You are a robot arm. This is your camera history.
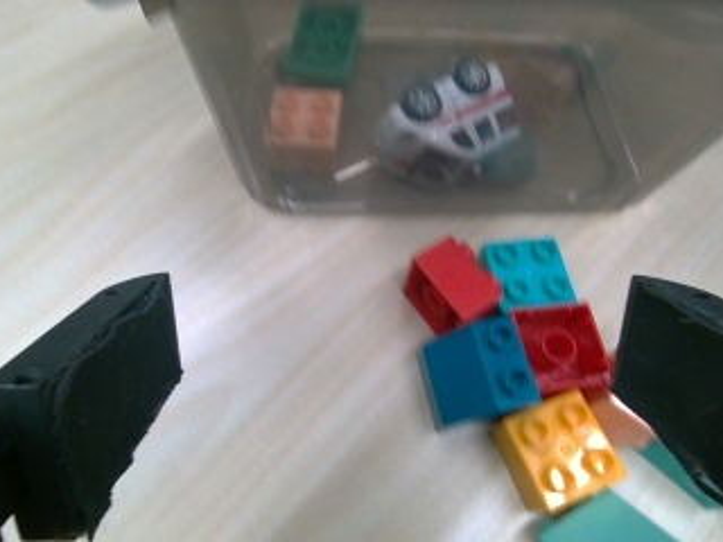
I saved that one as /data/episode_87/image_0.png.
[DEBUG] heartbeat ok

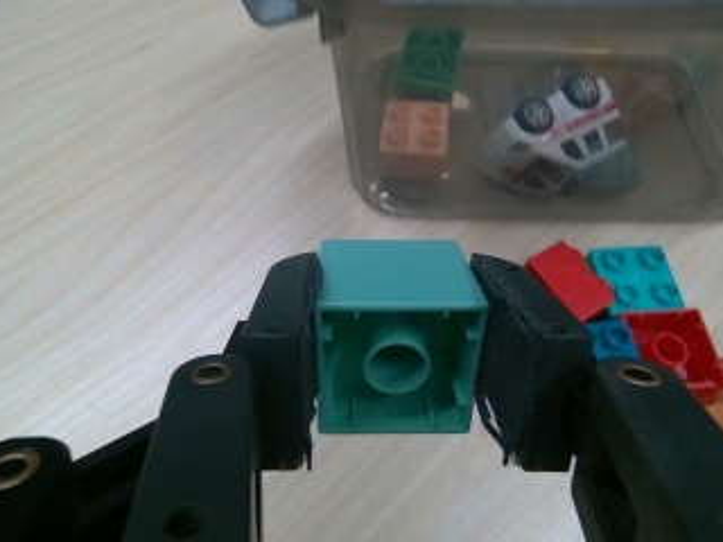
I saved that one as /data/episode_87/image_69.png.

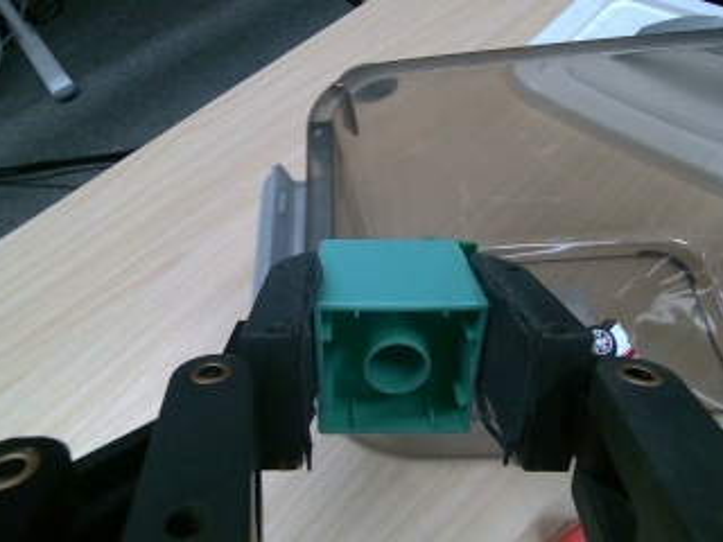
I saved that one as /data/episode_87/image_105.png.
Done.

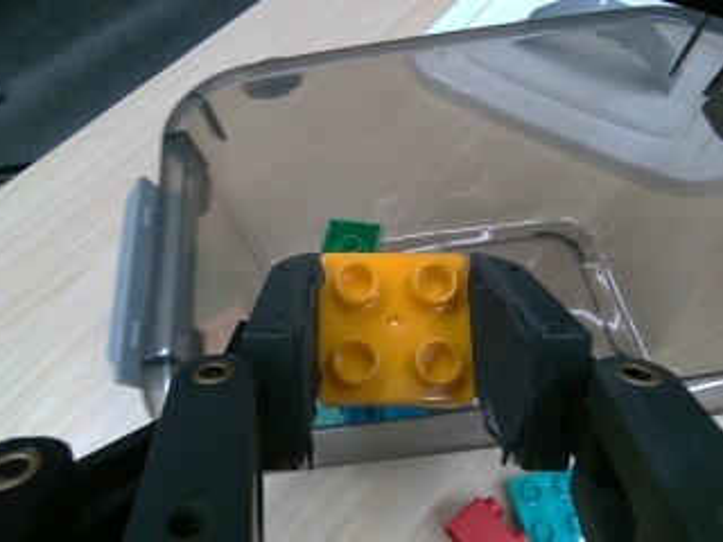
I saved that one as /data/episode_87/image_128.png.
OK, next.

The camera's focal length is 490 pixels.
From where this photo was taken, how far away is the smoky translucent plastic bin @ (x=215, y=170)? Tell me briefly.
0.216m, roughly.
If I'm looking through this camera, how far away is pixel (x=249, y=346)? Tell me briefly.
0.076m from the camera.
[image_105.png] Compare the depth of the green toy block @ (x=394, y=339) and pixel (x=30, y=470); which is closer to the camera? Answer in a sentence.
Pixel (x=30, y=470) is nearer.
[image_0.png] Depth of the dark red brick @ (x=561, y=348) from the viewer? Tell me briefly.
Roughly 0.187m from the viewpoint.
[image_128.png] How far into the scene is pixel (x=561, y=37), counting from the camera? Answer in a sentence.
I'd estimate 0.211m.
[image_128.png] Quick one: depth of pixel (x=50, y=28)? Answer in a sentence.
Its depth is about 1.537m.
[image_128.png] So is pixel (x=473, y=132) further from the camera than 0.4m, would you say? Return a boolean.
false
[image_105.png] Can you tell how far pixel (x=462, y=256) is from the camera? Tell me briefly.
Depth: 0.112m.
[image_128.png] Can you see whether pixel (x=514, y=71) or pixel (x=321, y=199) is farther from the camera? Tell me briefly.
Probably pixel (x=321, y=199).
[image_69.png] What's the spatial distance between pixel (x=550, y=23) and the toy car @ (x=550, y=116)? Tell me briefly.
0.050m or so.
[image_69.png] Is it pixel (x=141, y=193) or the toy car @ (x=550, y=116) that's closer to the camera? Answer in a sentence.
That's the toy car @ (x=550, y=116).
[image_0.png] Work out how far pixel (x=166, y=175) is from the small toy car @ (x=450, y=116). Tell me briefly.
Estimated: 0.145m.
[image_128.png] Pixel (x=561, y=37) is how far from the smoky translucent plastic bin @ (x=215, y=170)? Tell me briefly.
Approximately 0.160m.
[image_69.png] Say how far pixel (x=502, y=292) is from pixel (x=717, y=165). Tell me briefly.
0.165m
